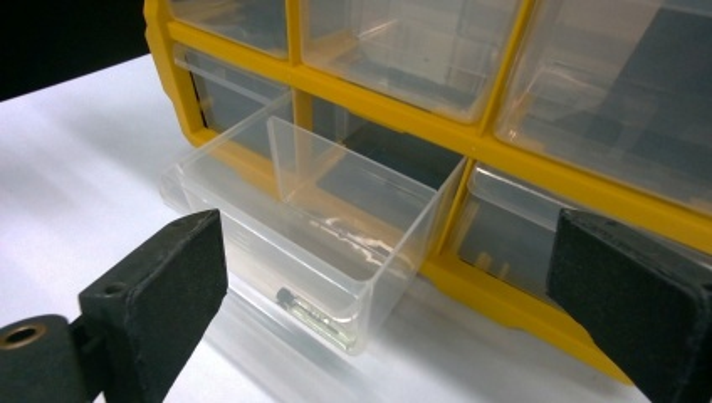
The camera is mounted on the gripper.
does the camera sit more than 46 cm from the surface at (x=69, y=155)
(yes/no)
no
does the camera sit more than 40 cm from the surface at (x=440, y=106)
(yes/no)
no
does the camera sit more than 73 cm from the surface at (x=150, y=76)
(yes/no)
no
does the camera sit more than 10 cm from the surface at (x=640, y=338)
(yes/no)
no
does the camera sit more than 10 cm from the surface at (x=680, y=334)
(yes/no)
no
